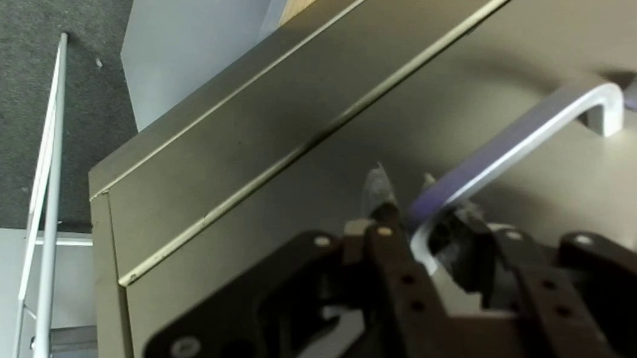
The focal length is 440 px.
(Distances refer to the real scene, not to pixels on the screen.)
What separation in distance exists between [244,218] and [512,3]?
18.4 cm

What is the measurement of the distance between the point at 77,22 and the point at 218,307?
44.22 inches

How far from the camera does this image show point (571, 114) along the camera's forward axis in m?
0.146

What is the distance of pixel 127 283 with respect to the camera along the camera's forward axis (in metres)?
0.231

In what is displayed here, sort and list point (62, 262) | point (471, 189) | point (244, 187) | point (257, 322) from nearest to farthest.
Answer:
point (257, 322)
point (471, 189)
point (244, 187)
point (62, 262)

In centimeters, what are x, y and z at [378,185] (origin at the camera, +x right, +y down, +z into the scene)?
(2.4, 0.2, 17.7)

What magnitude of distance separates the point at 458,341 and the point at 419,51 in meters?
0.198

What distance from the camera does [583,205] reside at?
0.520ft

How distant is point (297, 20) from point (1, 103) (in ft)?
3.349

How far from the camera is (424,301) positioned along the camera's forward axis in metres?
0.091

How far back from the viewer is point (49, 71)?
1.042m

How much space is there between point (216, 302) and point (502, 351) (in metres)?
0.059

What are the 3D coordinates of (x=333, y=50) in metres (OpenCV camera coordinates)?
(0.009, -0.082, 0.282)

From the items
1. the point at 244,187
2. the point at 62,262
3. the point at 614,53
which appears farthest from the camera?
the point at 62,262

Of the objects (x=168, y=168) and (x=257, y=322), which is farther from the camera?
(x=168, y=168)

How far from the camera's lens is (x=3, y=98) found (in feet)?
3.397

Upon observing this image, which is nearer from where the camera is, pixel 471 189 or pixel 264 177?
pixel 471 189

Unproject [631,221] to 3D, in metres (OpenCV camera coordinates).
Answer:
(0.106, 0.014, 0.149)

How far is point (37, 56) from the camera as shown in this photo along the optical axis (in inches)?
39.89

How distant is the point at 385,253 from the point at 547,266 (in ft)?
0.124

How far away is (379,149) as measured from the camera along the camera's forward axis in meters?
0.217

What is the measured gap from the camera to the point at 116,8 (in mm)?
1024

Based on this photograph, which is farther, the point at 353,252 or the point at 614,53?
the point at 614,53
